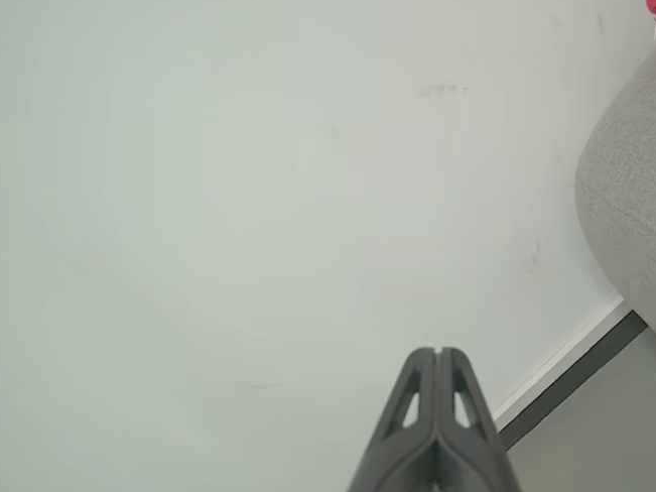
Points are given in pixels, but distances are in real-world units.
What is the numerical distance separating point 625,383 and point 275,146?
1.772 ft

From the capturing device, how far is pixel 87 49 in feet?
1.826

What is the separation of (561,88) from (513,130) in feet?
0.218

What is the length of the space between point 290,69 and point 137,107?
0.158 metres

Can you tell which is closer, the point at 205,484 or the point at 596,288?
the point at 596,288

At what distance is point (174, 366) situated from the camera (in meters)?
0.675

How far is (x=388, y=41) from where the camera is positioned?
20.75 inches

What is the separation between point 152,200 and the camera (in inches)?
23.70

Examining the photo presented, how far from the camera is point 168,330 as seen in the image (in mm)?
657

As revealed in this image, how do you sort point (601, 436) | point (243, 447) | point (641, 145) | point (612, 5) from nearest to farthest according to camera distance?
1. point (641, 145)
2. point (612, 5)
3. point (601, 436)
4. point (243, 447)

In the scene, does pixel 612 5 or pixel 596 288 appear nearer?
pixel 612 5

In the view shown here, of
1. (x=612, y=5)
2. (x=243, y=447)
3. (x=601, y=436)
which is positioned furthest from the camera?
(x=243, y=447)

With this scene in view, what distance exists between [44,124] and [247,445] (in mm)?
452

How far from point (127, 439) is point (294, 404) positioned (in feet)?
0.772

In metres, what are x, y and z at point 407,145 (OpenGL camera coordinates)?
(0.087, 0.109, -0.559)

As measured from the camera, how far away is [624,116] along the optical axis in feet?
1.181

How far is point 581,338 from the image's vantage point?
0.621m

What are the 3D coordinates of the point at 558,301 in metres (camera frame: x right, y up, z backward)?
(0.302, -0.069, -0.610)

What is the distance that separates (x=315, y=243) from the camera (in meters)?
0.604

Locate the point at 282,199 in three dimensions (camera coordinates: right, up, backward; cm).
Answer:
(-4.8, 5.0, -59.0)

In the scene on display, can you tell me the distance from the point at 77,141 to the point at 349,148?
0.274 m

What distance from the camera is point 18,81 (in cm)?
57.1
